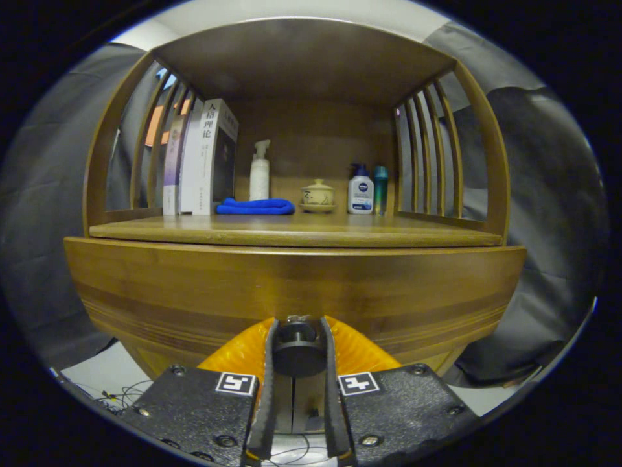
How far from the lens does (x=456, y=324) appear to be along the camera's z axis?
0.157 metres

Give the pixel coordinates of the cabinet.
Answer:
(303, 58)

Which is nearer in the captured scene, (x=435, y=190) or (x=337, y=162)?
(x=435, y=190)

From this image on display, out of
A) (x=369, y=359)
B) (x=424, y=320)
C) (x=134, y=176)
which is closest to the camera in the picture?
(x=369, y=359)

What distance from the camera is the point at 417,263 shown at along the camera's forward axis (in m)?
0.144

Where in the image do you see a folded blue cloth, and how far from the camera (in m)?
(254,206), 0.365 m

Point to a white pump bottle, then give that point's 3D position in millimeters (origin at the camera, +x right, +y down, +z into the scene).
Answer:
(260, 172), at (-115, -160, 447)

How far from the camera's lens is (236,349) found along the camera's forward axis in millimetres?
93

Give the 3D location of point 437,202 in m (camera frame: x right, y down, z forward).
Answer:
(0.242, -0.069, 0.341)

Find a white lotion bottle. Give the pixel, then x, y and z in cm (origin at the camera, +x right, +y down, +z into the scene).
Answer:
[360, 191], at (11.9, -11.6, 48.1)

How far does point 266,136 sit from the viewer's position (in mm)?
477

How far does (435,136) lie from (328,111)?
30.3 centimetres

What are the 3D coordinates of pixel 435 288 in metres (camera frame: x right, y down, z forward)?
(0.107, 0.053, 0.149)

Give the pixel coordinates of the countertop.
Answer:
(297, 230)

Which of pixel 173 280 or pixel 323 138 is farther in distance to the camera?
pixel 323 138

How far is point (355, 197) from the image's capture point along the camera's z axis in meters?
0.485

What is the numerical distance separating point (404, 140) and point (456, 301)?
47.6 centimetres

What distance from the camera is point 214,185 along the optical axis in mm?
352

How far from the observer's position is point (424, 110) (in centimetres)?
34.6

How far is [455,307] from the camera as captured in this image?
0.508ft

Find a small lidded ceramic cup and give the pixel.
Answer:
(317, 194)

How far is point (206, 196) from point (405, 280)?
0.337 m

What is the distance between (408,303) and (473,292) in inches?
3.42
